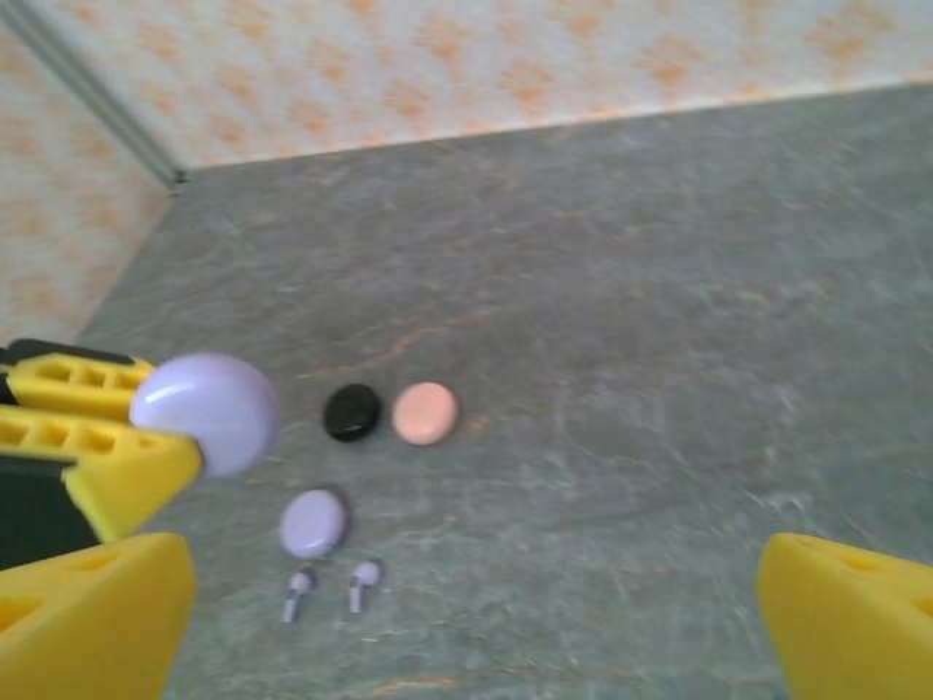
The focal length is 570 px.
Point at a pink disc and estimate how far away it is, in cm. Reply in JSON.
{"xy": [426, 407], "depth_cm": 42.8}
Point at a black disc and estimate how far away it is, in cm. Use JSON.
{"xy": [352, 409], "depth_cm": 45.0}
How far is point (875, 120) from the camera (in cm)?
45.9
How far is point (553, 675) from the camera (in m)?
0.321
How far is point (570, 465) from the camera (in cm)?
38.6
